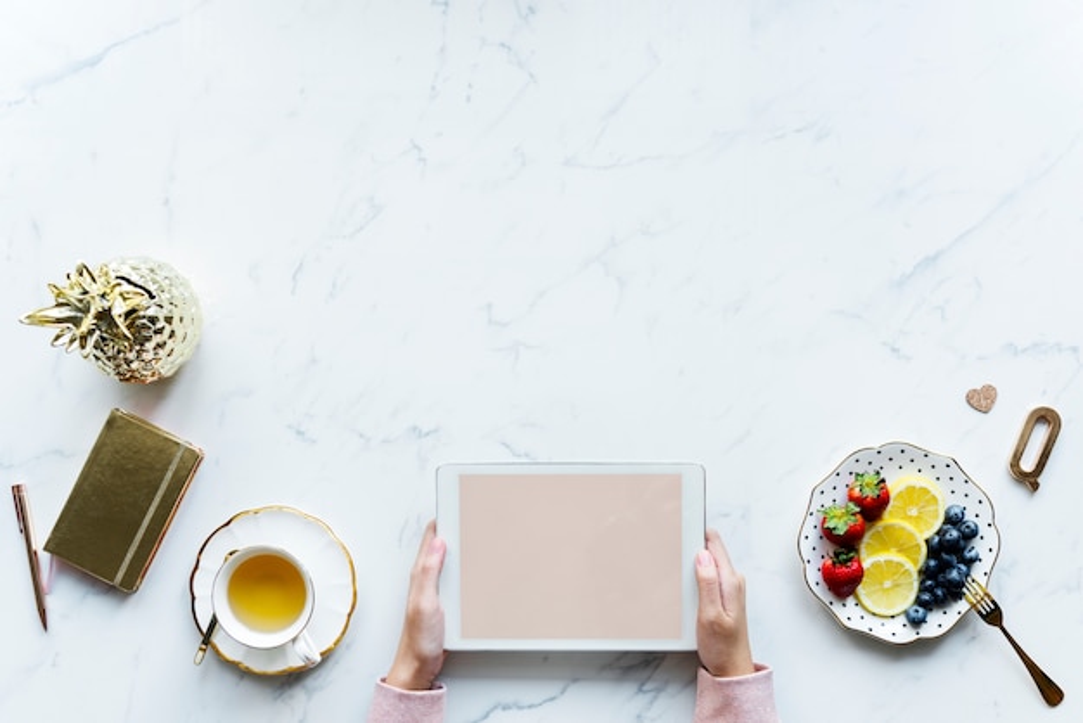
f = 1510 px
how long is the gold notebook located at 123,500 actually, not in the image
0.5 feet.
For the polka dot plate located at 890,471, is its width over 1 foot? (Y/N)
N.
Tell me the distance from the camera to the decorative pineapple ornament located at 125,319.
4.3 feet.
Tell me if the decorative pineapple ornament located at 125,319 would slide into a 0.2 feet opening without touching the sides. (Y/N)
N.
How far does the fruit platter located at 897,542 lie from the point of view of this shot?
4.4 feet.
